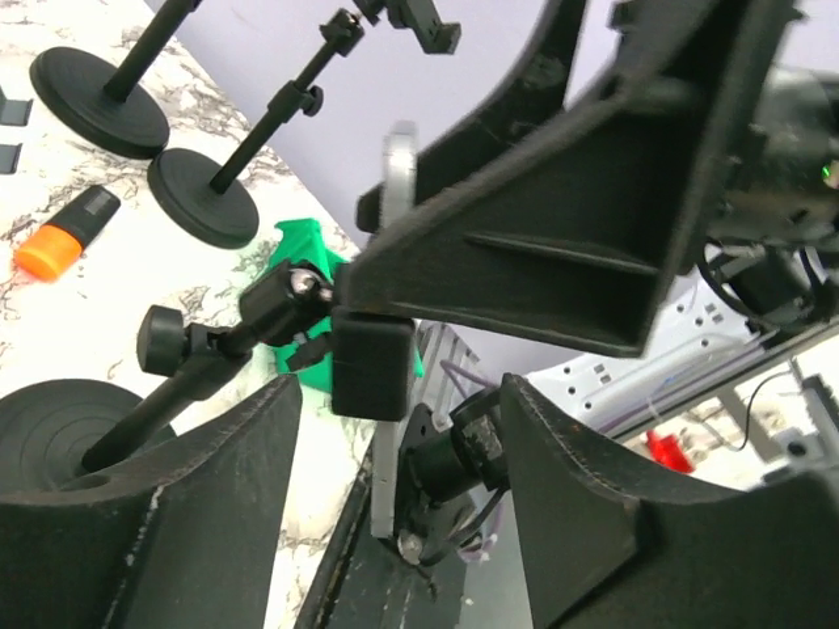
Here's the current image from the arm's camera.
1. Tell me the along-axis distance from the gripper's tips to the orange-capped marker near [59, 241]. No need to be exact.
171 mm
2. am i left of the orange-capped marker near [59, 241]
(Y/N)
N
